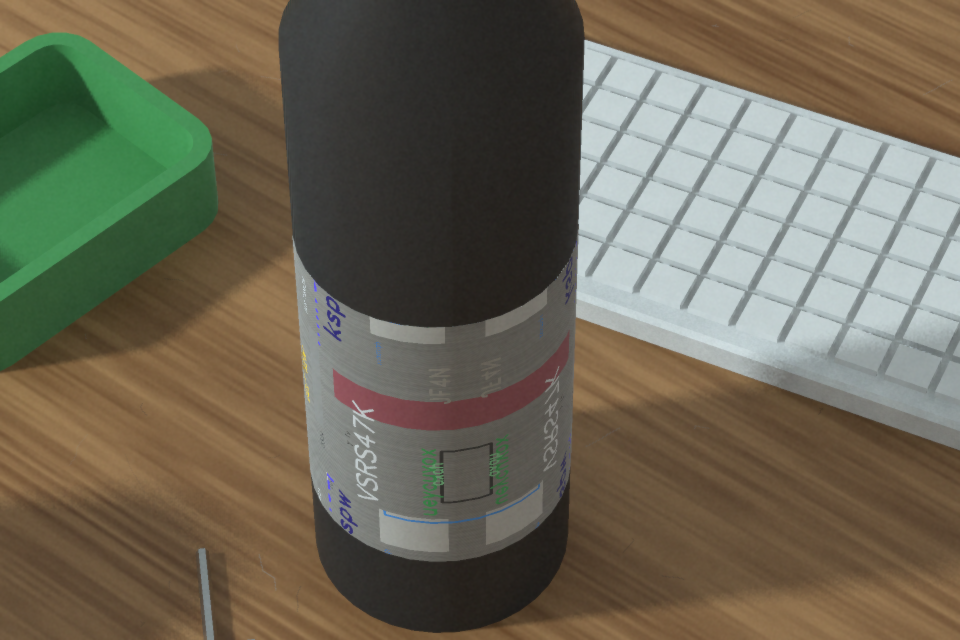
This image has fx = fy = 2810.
Taking depth into account, pixel column 821, row 612 and pixel column 640, row 111 are 234 mm apart.
As the crow flies, pixel column 588, row 87 to pixel column 553, row 8 is 315 mm.
The camera sees pixel column 588, row 87 at a depth of 1105 mm.
